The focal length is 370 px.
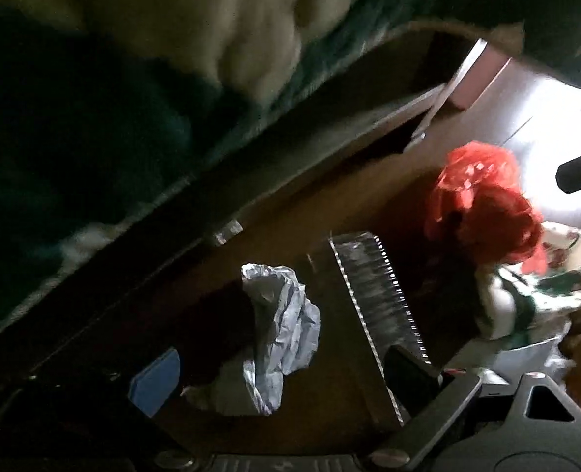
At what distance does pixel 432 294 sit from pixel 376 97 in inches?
7.22

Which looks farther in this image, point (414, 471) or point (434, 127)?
point (434, 127)

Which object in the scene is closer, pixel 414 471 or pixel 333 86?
pixel 414 471

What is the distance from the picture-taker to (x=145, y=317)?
29.3cm

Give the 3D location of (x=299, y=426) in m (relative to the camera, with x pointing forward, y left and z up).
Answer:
(0.279, -0.008, -0.158)

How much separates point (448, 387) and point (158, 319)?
263 millimetres

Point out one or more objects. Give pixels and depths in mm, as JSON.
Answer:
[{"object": "crumpled white paper", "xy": [280, 328], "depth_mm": 258}]

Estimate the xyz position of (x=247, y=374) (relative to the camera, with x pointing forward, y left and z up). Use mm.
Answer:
(256, 32, -101)

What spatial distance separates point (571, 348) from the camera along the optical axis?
0.297 metres

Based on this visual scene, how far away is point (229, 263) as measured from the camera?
31.5 centimetres

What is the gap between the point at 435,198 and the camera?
0.299 m

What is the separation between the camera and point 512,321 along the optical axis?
0.883 ft

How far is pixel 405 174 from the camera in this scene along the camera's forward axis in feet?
1.175

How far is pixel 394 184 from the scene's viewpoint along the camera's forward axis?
0.354 m

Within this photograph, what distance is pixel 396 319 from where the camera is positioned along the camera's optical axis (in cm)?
27.0

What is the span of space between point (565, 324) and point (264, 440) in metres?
0.309

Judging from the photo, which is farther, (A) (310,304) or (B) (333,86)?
(A) (310,304)

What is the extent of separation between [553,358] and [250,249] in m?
0.311
